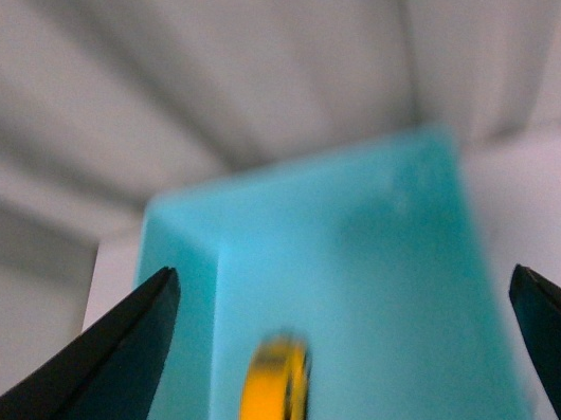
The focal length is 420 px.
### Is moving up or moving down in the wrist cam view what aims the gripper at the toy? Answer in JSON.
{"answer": "down"}

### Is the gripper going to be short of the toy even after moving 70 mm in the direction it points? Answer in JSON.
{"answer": true}

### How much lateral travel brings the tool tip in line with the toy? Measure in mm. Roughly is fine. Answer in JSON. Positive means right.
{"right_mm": -24}

